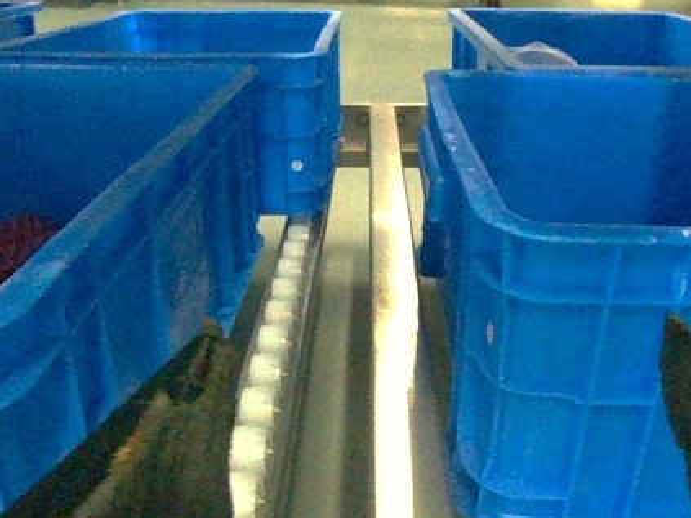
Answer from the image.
The separation between the fingertips and the box at (642, 343) measures 18.7 cm.
